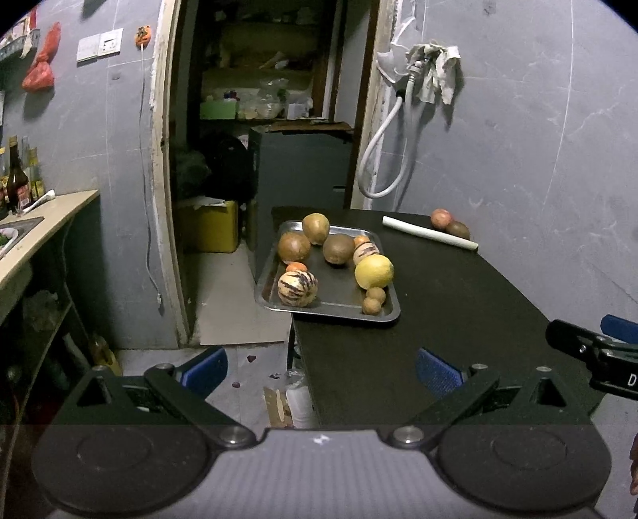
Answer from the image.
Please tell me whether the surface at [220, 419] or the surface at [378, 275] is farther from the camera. the surface at [378, 275]
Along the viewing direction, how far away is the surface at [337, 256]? 49.6 cm
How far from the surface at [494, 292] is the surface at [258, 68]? 207.0 cm
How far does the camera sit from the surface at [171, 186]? 91.9 cm
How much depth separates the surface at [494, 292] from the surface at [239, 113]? 128.9 cm
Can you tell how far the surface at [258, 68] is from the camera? 168.4 cm
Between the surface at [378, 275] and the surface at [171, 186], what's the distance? 85.5 cm
